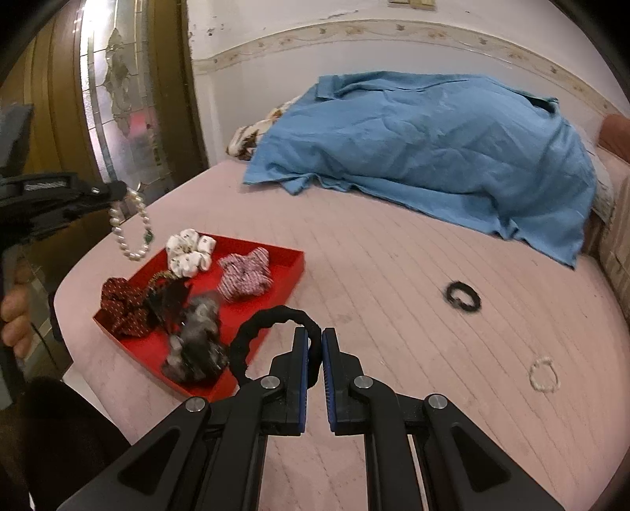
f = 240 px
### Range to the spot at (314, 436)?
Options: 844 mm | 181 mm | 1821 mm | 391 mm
181 mm

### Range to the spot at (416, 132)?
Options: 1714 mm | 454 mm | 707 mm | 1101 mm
454 mm

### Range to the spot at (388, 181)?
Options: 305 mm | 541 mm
541 mm

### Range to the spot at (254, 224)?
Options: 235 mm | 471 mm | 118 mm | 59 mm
471 mm

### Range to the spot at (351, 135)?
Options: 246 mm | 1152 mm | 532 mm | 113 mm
532 mm

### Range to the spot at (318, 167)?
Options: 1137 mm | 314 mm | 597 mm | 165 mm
597 mm

